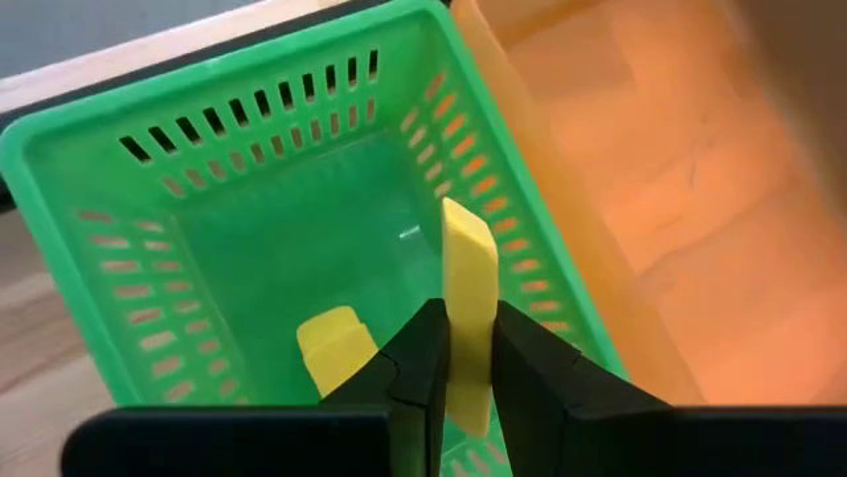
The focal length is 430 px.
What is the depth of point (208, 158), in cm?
13.2
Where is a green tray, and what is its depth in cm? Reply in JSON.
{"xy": [199, 172], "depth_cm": 13.7}
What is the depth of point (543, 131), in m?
0.193
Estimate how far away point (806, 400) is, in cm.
21.0
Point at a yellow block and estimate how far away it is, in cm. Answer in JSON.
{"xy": [469, 312], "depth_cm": 9.4}
